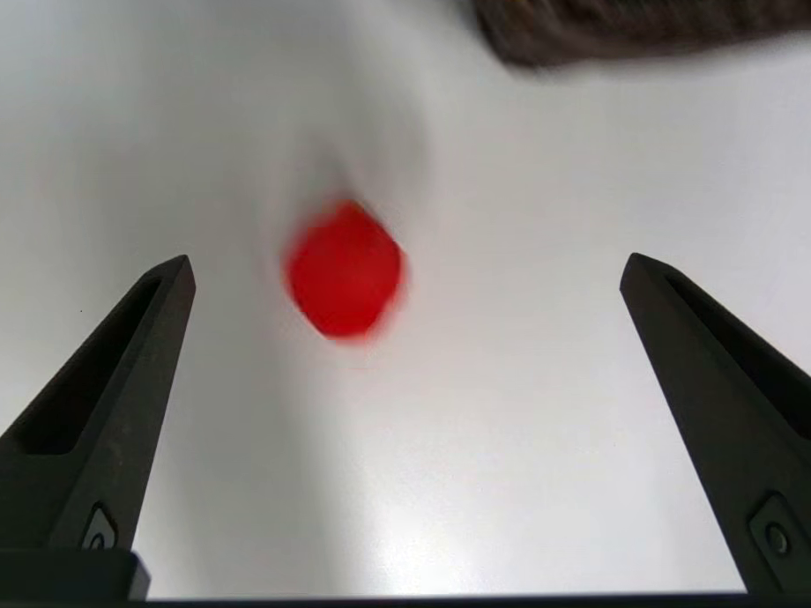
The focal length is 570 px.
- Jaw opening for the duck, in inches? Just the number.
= 1.7
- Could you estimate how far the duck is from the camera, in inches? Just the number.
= 7.7
